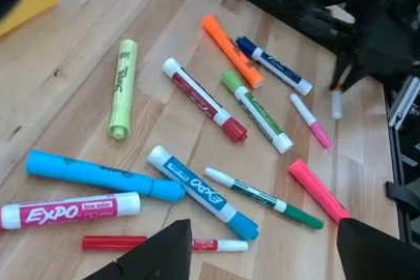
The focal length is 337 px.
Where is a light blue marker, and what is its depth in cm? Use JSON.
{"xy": [101, 176], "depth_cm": 26.5}
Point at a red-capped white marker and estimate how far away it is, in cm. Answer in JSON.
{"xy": [44, 215], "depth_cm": 23.2}
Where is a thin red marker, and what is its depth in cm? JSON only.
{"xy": [119, 243], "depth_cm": 25.3}
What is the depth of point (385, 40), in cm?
38.1
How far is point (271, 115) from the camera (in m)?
0.420
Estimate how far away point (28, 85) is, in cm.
29.4
